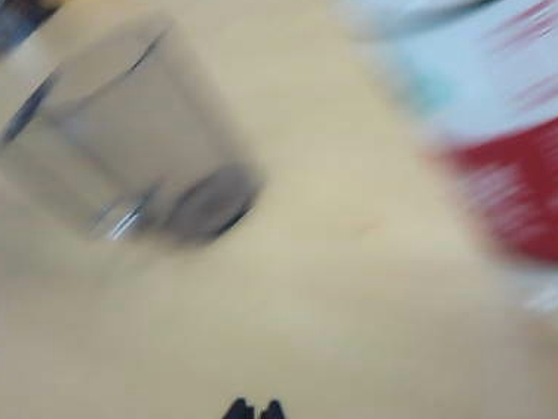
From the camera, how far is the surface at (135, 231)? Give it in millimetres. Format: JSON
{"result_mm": 409}

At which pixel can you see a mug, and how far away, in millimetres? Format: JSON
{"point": [129, 132], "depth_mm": 314}

